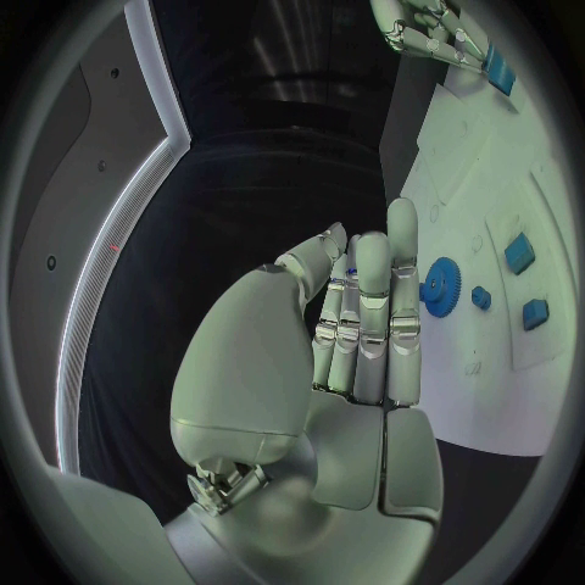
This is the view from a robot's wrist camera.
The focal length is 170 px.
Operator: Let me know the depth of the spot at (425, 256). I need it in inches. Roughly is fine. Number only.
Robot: 9
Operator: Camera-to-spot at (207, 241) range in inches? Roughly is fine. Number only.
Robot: 31
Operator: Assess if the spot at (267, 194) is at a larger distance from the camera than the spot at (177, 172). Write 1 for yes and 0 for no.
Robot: 0
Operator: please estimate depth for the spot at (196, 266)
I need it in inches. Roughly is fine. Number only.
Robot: 30
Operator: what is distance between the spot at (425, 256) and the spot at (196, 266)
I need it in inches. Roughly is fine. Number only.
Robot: 35
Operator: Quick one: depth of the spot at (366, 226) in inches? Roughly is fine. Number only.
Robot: 28
